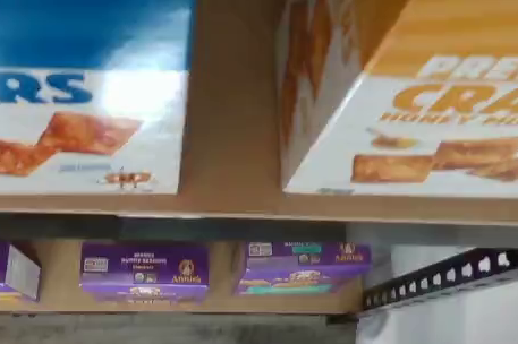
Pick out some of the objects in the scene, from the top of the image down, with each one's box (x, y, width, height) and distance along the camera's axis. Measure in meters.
- purple snack box: [80, 242, 129, 61], 0.730 m
- purple snack box: [236, 242, 135, 52], 0.746 m

